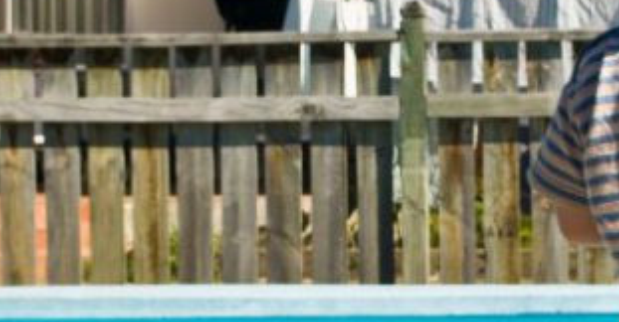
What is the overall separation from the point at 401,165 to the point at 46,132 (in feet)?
5.45

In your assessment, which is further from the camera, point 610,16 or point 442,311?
point 610,16

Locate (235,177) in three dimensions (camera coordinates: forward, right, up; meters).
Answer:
(7.15, -0.34, -0.08)

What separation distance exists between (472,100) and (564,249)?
799 millimetres

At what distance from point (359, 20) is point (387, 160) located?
4.14 m

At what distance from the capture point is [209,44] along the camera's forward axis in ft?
23.6

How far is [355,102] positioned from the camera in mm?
7028

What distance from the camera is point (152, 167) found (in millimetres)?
7165

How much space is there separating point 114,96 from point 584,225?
515 centimetres

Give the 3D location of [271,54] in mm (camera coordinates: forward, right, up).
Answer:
(7194, -176, 495)

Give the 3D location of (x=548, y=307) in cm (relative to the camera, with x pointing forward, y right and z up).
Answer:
(656, 101, -62)

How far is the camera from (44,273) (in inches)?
294

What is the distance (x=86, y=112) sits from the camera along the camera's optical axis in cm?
716

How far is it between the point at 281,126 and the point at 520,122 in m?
1.10

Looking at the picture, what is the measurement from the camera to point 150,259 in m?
7.29

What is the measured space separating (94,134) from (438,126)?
5.23ft

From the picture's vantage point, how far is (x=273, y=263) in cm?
723

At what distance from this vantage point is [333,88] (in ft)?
23.4

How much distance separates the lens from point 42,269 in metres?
7.71

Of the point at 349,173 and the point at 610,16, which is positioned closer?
the point at 349,173
